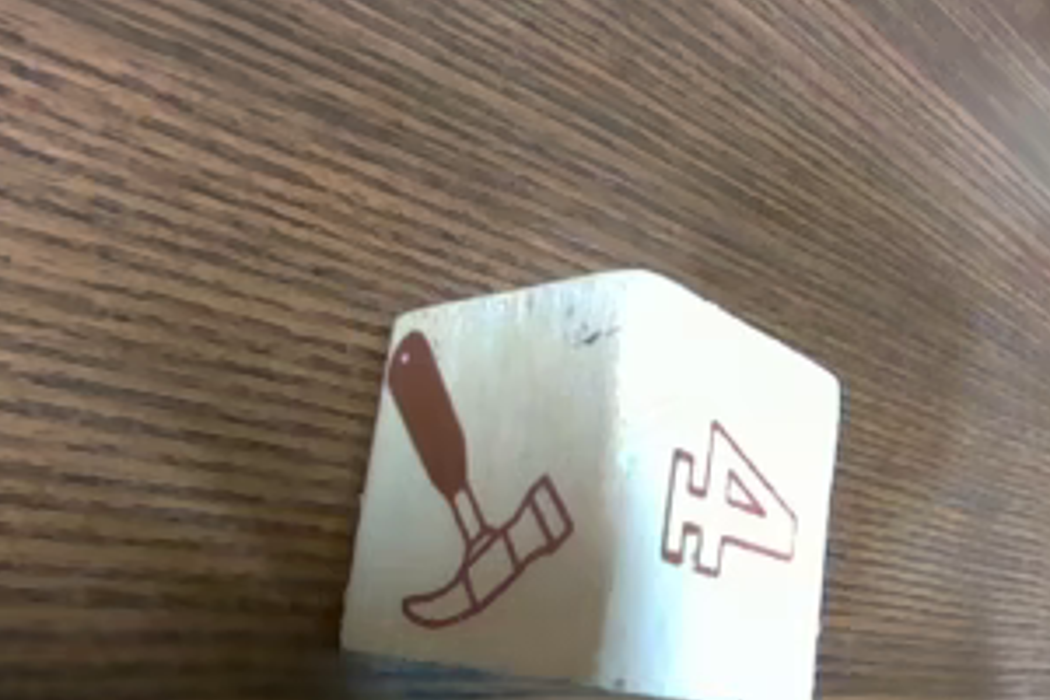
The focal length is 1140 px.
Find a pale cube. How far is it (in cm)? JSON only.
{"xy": [589, 551], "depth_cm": 8.1}
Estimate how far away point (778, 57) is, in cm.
15.3
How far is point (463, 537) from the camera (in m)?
0.089
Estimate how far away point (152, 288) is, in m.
0.087
